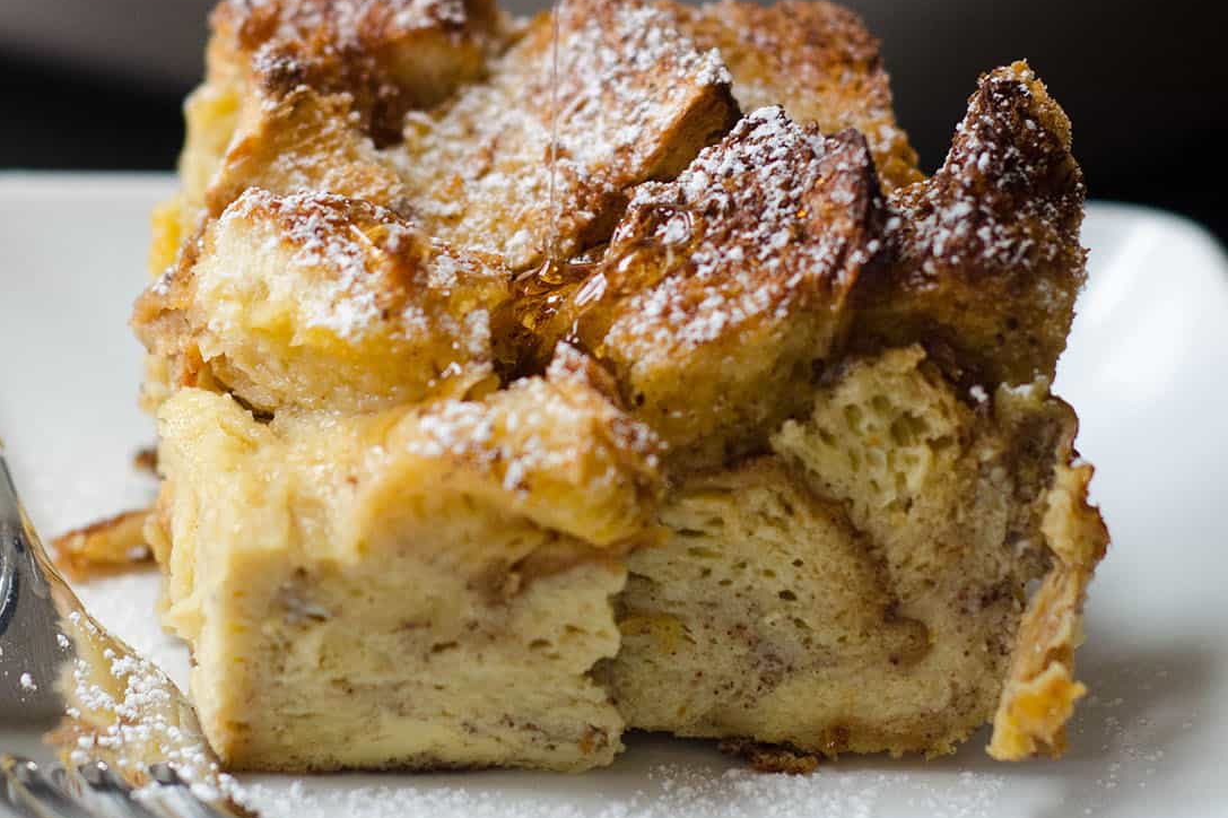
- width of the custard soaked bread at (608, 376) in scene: 8.7 cm.
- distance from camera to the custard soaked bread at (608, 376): 31.4 cm.
